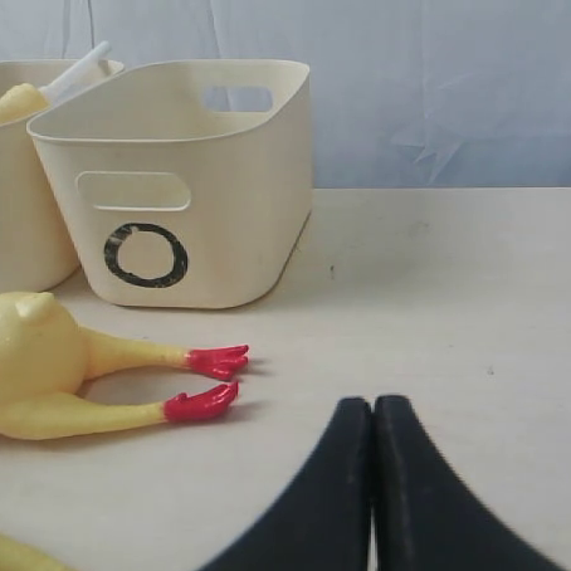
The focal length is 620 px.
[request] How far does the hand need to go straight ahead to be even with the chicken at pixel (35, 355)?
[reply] Approximately 22.5 centimeters.
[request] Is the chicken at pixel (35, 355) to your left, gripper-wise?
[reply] Yep.
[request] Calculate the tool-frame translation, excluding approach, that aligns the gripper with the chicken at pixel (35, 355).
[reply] Left: 19.3 centimeters and down: 9.9 centimeters.
